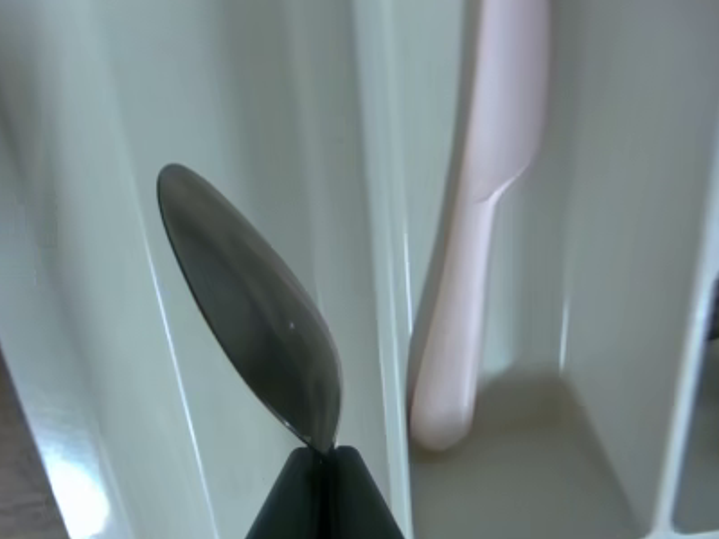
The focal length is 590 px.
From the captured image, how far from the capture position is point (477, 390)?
0.701 feet

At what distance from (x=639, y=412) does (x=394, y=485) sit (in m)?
0.077

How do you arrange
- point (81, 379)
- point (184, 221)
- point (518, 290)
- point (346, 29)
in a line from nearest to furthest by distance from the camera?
1. point (184, 221)
2. point (81, 379)
3. point (346, 29)
4. point (518, 290)

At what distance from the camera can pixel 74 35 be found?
0.481ft

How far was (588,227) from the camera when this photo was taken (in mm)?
178

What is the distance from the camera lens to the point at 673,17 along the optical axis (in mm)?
136

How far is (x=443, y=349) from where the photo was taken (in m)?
0.201

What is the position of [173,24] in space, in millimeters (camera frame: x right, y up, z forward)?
(-50, 66, 155)

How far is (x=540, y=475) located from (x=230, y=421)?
11.1 cm

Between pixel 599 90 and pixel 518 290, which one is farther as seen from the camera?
pixel 518 290

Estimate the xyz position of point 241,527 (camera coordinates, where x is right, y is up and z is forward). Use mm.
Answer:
(-47, -103, 230)

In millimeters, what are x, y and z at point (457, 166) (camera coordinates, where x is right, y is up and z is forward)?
(30, 31, 179)

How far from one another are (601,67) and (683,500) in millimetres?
142

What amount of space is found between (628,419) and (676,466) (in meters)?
0.018

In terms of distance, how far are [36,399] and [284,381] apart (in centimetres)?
9.0

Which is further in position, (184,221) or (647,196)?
(647,196)

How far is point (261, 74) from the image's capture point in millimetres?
163

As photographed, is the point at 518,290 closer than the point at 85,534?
No

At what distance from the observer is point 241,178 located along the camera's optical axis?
174mm

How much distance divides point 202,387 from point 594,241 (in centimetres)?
13.7

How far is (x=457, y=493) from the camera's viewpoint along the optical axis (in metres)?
0.203

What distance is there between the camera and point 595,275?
18.2cm

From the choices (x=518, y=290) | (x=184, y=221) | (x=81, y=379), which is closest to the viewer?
(x=184, y=221)
